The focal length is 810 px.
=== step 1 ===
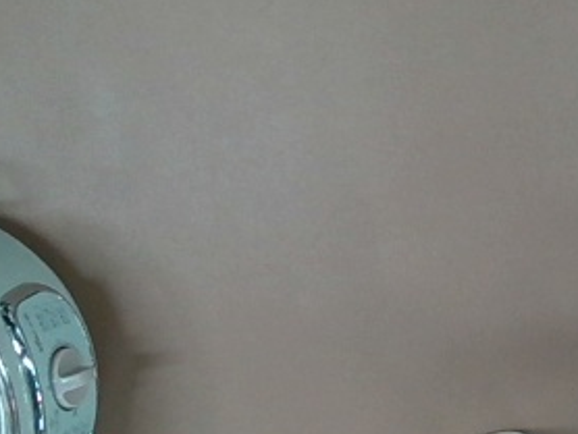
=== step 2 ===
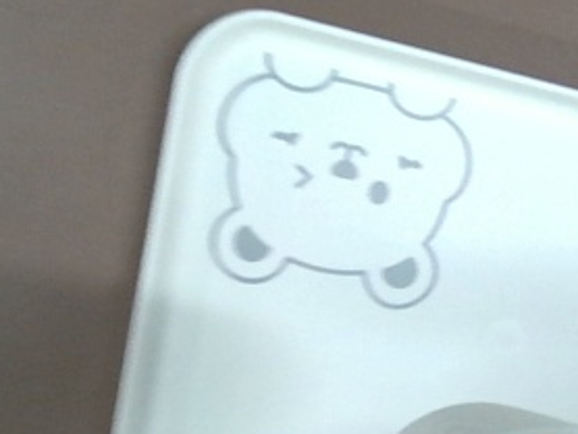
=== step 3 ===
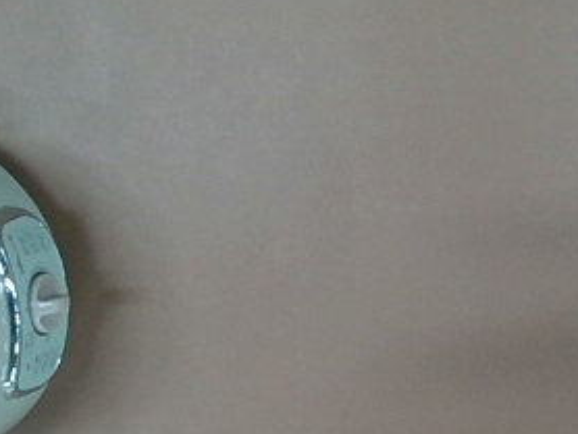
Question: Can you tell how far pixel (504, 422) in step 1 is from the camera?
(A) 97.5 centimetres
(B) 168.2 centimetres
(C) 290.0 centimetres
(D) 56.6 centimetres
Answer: D

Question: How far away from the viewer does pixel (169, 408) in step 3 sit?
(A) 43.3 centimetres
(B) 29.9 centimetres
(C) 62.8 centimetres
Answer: C

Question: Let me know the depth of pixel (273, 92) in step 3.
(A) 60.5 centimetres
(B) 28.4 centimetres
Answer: A

